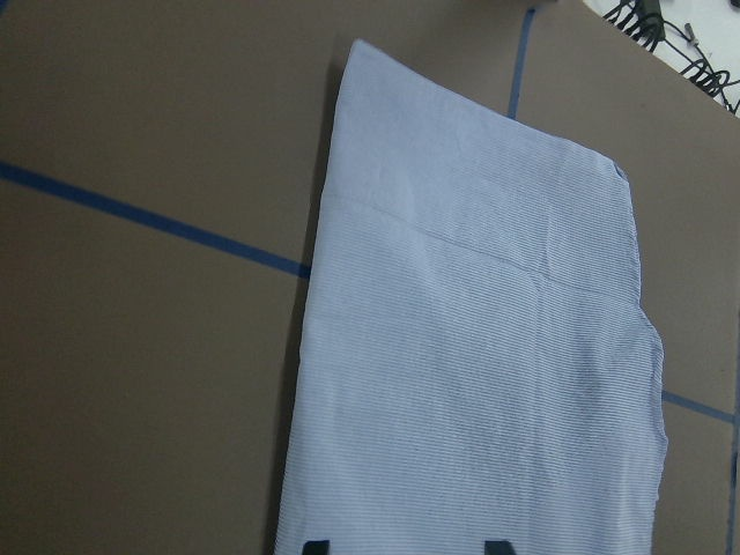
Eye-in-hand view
What distance separates the spot at (x=139, y=119) from the camera? A rough figure will do. Say it as you would aloud.
=> Three hundred fifty-two millimetres
Tell me which of the spot at (x=391, y=354) and the spot at (x=700, y=468) is more distant from the lens.
=> The spot at (x=700, y=468)
What's the z-distance of the spot at (x=343, y=148) from the camera? A rough figure will do. Say it as you would aloud.
=> Four hundred sixteen millimetres
Camera-to-spot at (x=274, y=515) range? A rough figure will do. Say it as you would aloud.
=> Three hundred fifty-eight millimetres
Based on this photo, what's the distance between the spot at (x=391, y=354) and the spot at (x=343, y=148)? A rough figure will do. Say it as you would aloud.
=> One hundred sixty-three millimetres
